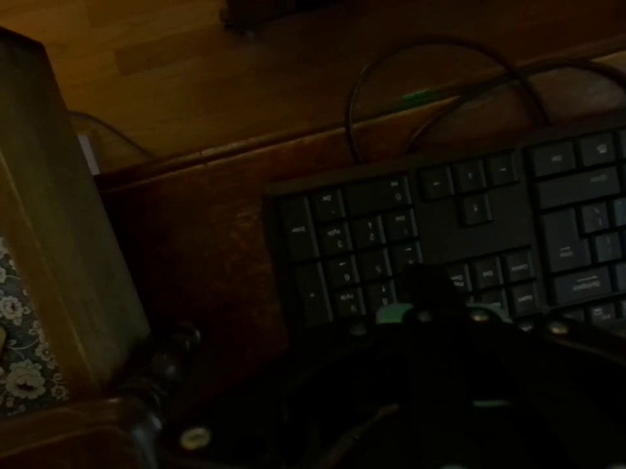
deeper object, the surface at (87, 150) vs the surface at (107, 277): the surface at (87, 150)
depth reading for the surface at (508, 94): 0.280 metres
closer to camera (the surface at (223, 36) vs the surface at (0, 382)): the surface at (0, 382)
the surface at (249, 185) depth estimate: 0.299 metres
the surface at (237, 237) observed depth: 0.308 metres
